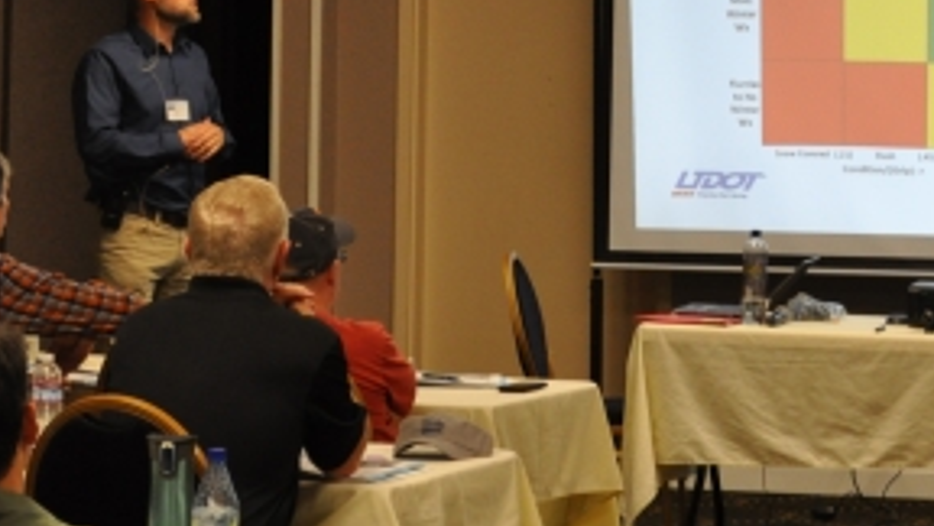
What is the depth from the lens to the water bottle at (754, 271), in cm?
767.6
